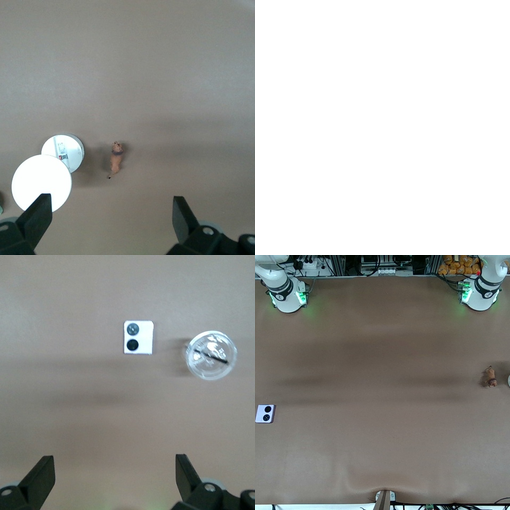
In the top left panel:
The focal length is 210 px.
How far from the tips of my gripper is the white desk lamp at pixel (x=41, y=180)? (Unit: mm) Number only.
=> 293
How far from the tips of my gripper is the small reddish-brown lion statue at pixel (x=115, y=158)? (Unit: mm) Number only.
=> 405
